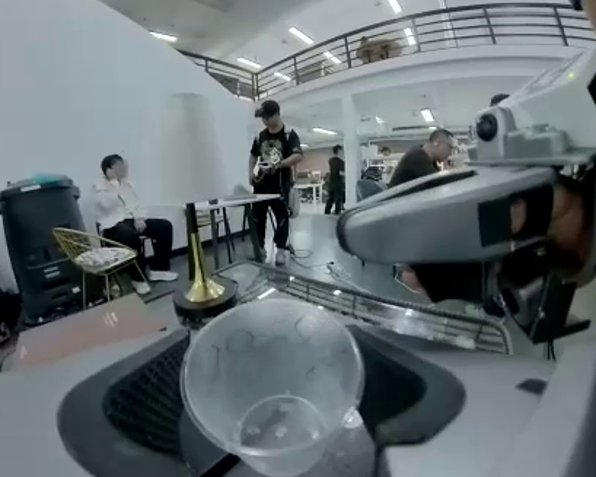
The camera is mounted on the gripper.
Input: what depth is the point at (69, 339) at
Output: 0.21m.
Input: Please give distance of the point at (296, 38) from the point at (357, 165).
Output: 5.27m.
Input: So which is further, the point at (244, 165) or the point at (296, 289)?
Output: The point at (244, 165).
Input: The point at (89, 48) — depth?
Output: 1.13m.
Input: From this vantage point, how far off is the point at (296, 38)?
Output: 5.49m.
Input: From where this photo was taken, how far away is the point at (357, 165)?
Output: 3.99m.
